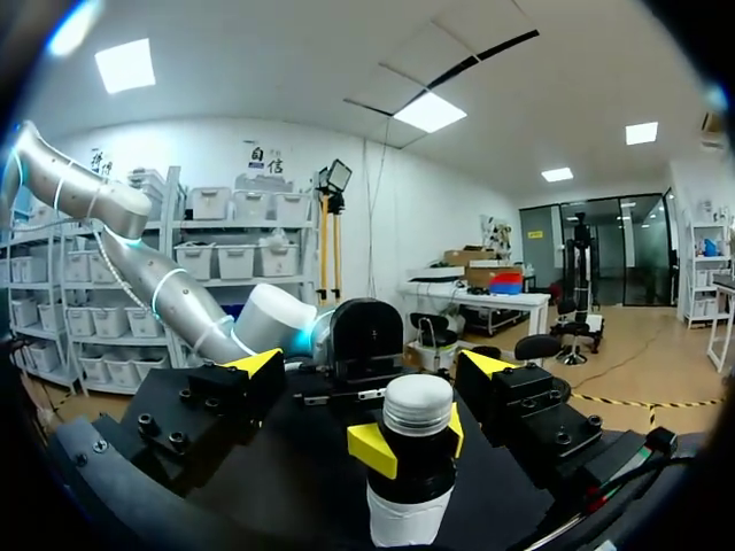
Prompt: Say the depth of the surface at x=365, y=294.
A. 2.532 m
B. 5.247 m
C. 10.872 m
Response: A

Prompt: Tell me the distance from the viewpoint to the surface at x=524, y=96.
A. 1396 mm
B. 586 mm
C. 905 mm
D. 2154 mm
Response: A

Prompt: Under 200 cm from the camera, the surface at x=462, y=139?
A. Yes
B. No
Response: B

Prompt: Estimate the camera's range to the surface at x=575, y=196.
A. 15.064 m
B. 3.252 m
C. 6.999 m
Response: B

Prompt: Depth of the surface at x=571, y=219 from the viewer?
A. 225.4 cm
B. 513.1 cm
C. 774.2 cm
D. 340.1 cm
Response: D

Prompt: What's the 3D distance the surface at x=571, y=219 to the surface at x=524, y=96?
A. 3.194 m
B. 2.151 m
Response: A

